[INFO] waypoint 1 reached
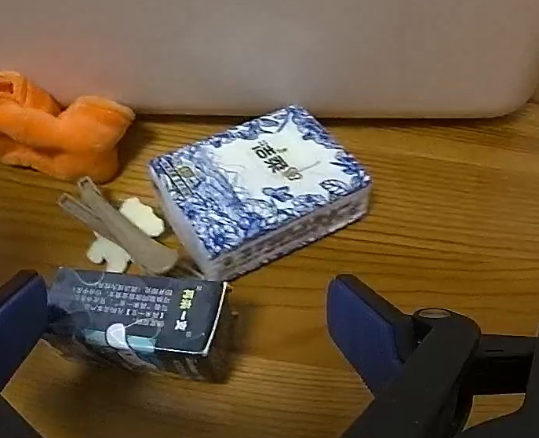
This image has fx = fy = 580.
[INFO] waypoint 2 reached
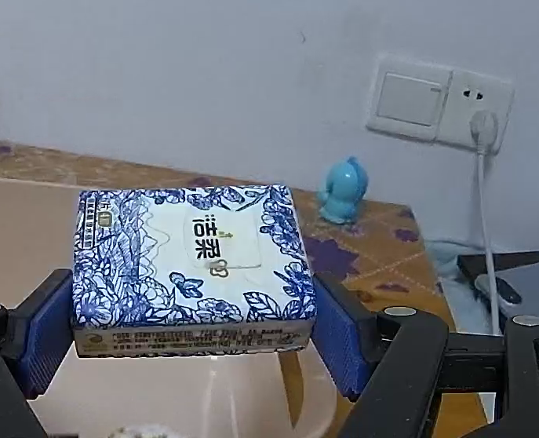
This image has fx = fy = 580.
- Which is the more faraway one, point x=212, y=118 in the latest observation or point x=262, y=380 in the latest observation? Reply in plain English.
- Point x=212, y=118 in the latest observation sits farther back.
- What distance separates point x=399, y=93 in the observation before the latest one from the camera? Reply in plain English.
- The camera is 0.227 metres from point x=399, y=93 in the observation before the latest one.
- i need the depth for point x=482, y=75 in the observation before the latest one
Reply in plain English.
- Estimated at 0.220 metres.
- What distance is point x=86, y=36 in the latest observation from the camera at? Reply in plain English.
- 0.631 metres from the camera.
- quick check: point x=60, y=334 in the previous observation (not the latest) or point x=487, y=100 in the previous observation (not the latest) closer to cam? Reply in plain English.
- Point x=60, y=334 in the previous observation (not the latest), it seems.
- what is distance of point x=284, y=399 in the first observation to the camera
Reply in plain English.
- Depth: 0.171 metres.
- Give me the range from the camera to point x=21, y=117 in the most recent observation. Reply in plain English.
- Approximately 0.677 metres.
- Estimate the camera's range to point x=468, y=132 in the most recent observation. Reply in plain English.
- The camera is 0.674 metres from point x=468, y=132 in the most recent observation.
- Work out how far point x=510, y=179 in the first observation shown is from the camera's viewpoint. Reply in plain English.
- About 0.233 metres from the camera.
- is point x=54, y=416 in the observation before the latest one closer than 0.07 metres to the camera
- No
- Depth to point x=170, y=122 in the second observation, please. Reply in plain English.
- I'd estimate 0.678 metres.
